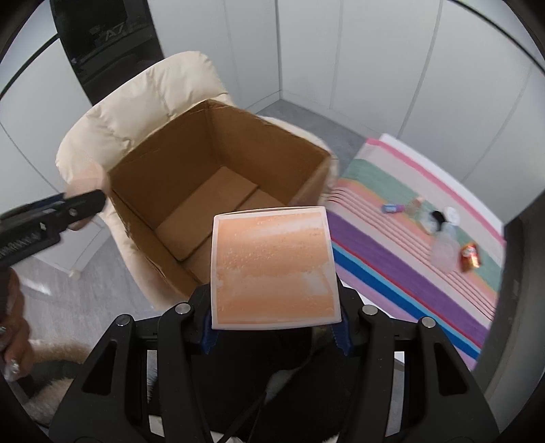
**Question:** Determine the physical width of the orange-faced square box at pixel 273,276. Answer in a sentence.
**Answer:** The orange-faced square box at pixel 273,276 has a width of 50 mm.

